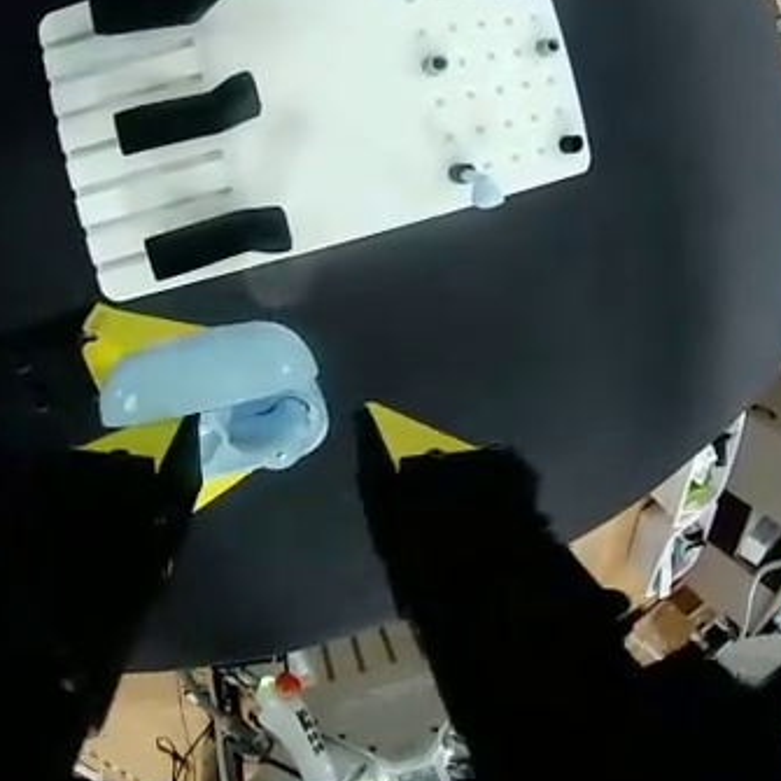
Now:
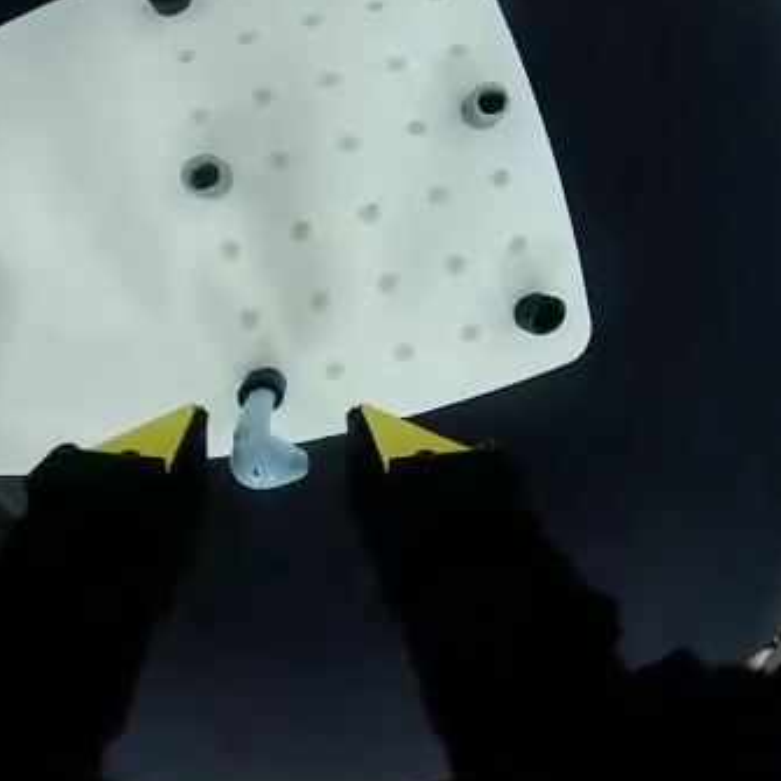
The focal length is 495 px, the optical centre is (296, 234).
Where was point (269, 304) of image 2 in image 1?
[458, 130]
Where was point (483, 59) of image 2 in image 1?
[545, 23]
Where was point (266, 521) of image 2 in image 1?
[448, 261]
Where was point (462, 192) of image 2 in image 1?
[536, 85]
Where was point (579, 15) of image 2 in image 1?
[583, 3]
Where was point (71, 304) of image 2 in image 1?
[350, 130]
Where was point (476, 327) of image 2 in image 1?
[543, 149]
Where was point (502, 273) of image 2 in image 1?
[553, 124]
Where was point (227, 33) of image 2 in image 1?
out of view
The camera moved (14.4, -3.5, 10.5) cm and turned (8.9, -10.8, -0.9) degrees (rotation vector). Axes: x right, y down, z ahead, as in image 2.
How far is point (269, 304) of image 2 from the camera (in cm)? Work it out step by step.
Match in image 1: (458, 130)
Lens distortion: too large to triangulate
Depth by eye ≈ 13.7 cm
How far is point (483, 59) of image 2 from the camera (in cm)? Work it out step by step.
Match in image 1: (545, 23)
Lens distortion: too large to triangulate
Depth by eye ≈ 13.5 cm
